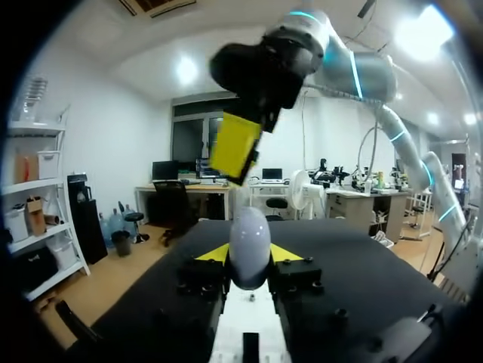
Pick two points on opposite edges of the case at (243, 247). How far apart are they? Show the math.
True size: about 2.4 cm
Edges: (229, 246), (270, 249)
Size in the image = sqrt((270 - 229)^2 + (249 - 246)^2) = 41 px
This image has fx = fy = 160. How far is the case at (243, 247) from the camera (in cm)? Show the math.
Depth = focal length * true size / size in the image = 160 * 2.4 / 41 = 9.4 cm
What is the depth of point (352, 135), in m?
2.46
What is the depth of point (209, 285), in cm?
6.6
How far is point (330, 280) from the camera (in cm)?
26.2
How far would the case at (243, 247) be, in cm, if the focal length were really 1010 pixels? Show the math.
Depth = focal length * true size / size in the image = 1010 * 2.4 / 41 = 59.1 cm
